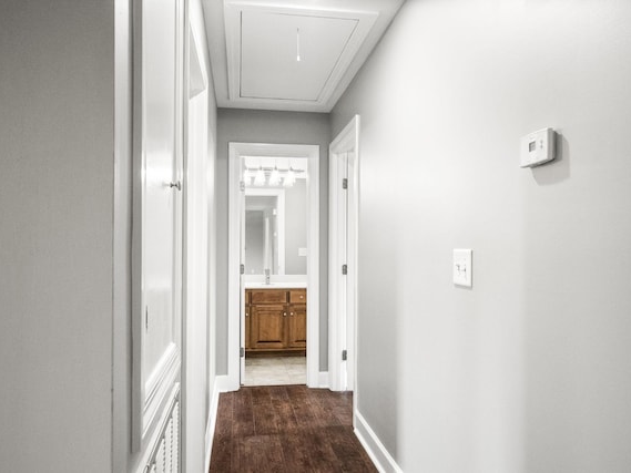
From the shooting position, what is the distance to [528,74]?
4.22 ft

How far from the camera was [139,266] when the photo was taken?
0.84 metres

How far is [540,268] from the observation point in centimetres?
124

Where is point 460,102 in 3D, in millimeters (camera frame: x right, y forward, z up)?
(514, 1699, 475)

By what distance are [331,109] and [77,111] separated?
131 inches

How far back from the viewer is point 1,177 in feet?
2.29

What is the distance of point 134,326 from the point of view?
85 cm

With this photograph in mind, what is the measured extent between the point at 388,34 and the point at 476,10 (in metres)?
0.95

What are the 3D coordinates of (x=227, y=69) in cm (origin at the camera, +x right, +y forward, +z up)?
(-55, 300, 106)

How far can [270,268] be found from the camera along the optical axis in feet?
18.7

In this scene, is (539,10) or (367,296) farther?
(367,296)

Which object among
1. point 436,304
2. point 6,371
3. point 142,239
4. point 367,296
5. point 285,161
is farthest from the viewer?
point 285,161

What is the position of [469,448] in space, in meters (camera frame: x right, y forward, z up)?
(0.52, 1.63, -0.72)

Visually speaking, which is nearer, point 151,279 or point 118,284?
point 118,284

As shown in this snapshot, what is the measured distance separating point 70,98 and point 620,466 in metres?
1.23

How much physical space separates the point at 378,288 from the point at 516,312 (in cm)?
134

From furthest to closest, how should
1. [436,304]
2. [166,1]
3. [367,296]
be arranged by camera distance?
[367,296]
[436,304]
[166,1]

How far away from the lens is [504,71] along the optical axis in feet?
4.63

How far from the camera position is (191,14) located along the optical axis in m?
1.69

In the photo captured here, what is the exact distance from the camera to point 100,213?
713 mm

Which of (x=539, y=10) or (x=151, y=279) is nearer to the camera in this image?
(x=151, y=279)

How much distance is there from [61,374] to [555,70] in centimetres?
123

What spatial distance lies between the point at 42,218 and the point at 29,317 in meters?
0.15
